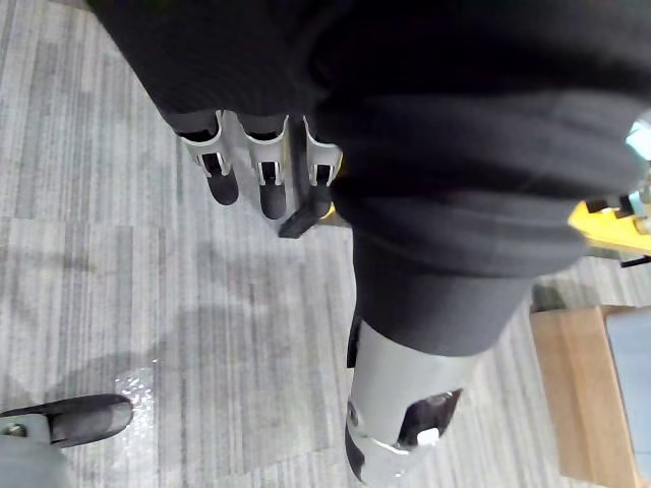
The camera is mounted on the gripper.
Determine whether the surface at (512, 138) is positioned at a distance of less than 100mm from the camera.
yes

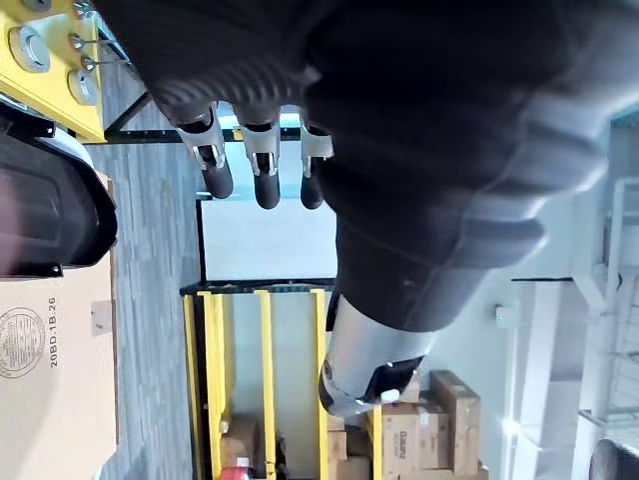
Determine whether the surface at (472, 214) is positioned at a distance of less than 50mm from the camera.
no

